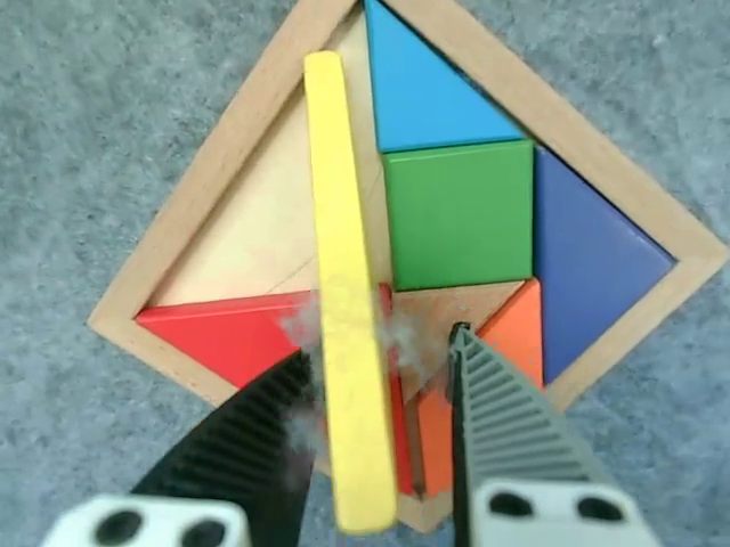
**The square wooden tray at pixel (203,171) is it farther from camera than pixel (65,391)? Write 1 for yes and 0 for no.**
0

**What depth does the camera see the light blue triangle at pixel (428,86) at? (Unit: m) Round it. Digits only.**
0.11

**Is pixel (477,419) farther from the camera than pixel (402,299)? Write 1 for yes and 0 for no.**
0

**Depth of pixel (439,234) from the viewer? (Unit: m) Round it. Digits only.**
0.12

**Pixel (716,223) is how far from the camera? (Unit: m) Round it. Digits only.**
0.12

